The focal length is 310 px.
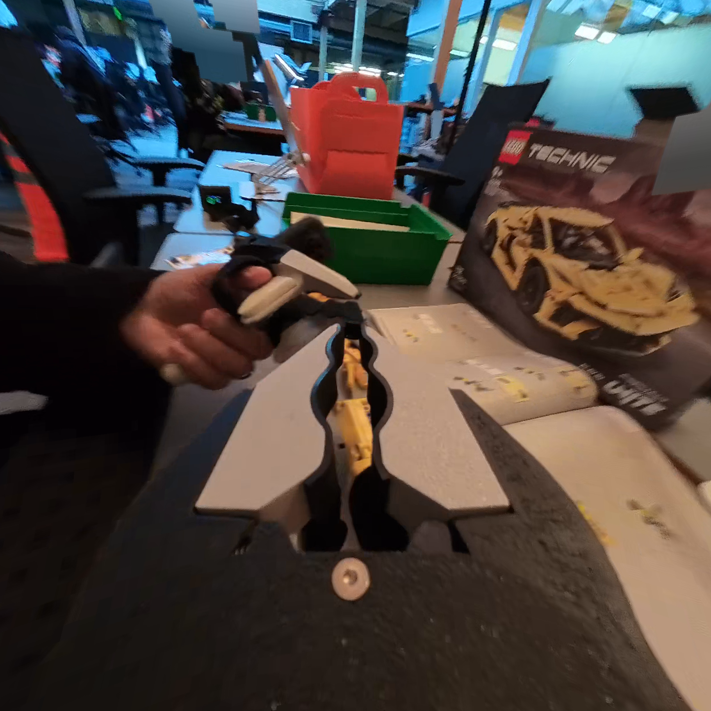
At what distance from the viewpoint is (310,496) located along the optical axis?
2.73 inches

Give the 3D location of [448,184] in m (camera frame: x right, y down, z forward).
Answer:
(0.316, -0.578, 1.079)

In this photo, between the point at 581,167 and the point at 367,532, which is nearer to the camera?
the point at 367,532

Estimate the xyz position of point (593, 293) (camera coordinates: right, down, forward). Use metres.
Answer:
(0.298, -0.077, 0.395)

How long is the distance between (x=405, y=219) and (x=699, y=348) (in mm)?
558

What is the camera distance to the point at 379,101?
92.0 cm

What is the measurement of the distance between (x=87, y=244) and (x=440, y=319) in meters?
0.960

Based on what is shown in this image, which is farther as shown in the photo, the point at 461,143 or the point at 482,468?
the point at 461,143

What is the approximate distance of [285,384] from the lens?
0.097 meters

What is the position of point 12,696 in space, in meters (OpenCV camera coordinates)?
(-0.162, 0.162, 0.145)

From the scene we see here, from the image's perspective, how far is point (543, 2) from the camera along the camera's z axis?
431.9cm

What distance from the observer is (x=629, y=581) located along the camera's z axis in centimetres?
23.1

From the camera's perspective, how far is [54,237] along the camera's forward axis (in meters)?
1.836

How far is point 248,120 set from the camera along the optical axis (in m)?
2.746

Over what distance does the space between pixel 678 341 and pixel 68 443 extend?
58.0 centimetres

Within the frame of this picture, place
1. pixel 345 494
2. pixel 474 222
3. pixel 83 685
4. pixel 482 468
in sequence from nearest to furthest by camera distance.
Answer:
pixel 83 685 → pixel 482 468 → pixel 345 494 → pixel 474 222

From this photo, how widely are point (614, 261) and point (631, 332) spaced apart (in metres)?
0.085

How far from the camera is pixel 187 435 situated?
290 millimetres

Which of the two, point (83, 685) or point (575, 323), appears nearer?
point (83, 685)

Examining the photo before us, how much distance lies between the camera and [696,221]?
0.310 m

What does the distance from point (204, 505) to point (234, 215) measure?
82.5 centimetres

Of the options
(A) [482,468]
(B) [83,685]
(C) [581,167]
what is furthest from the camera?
(C) [581,167]

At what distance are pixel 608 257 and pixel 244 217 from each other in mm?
681
